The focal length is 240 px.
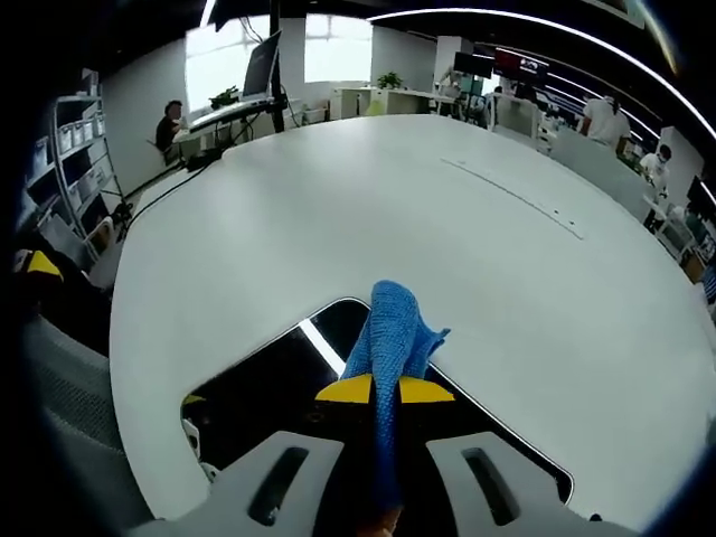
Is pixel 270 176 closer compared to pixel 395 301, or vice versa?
pixel 395 301

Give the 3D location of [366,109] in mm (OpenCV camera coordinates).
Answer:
(-106, -3001, 3612)

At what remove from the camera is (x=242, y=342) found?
14.0cm

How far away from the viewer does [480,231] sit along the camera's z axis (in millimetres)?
241

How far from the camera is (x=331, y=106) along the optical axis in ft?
12.304

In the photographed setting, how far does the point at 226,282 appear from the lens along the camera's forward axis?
177 millimetres

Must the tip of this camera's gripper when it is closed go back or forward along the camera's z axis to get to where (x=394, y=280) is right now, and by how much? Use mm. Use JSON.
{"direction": "forward", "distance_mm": 57}

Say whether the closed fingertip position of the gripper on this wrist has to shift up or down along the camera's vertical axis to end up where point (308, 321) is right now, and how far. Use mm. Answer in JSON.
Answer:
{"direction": "up", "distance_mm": 22}

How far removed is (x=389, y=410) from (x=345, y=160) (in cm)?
38.3

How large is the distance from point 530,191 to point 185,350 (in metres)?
0.523

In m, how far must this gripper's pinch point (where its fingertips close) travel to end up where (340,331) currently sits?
0.041

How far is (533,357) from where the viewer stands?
136 mm

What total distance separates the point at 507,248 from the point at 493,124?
1.953m

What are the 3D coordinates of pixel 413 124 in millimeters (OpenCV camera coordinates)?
(134, -477, 652)

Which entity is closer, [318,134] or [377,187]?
[377,187]

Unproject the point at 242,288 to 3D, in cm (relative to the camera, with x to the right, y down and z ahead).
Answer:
(-10.7, 1.4, 17.3)

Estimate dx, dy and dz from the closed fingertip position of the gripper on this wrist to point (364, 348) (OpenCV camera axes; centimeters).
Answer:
(-1.5, -1.5, -0.8)

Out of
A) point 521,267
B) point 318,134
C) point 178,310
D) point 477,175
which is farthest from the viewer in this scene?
point 318,134

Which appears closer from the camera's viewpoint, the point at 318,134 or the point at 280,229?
the point at 280,229

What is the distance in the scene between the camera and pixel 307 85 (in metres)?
3.399

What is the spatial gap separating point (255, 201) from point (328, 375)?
0.244 metres

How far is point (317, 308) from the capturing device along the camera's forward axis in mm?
164

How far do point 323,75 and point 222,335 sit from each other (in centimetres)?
519.8

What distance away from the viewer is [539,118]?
1.102 meters

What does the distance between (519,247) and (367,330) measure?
0.201 m

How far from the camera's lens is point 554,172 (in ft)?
1.580

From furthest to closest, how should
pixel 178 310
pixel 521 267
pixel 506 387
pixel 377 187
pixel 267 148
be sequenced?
pixel 267 148, pixel 377 187, pixel 521 267, pixel 178 310, pixel 506 387
